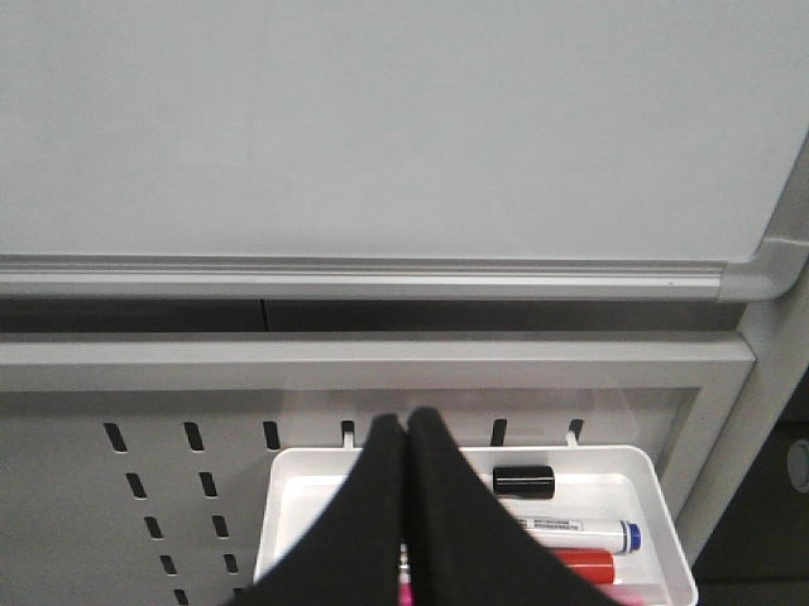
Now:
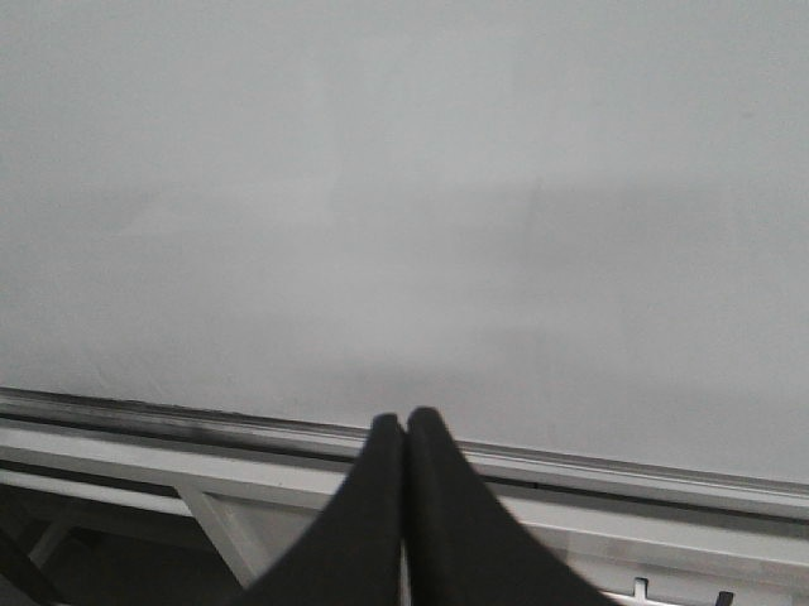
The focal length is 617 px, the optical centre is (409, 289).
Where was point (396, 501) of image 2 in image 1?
on the gripper
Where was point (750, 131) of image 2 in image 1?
out of view
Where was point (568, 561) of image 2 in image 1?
[270, 411]
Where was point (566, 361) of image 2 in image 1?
[224, 118]
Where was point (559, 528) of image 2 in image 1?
[250, 358]
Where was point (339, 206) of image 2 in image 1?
out of view
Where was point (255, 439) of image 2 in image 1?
out of view
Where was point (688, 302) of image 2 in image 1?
[330, 26]
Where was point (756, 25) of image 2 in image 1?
out of view
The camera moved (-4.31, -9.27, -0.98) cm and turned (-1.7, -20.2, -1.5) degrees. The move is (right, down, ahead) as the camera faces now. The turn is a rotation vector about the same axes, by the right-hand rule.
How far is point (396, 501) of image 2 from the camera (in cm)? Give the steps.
In image 1: it moves with the camera, so can't triangulate
Estimated depth ≈ 8.2 cm
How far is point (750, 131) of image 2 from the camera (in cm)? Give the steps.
In image 1: out of view, so can't triangulate
Estimated depth ≈ 16.2 cm
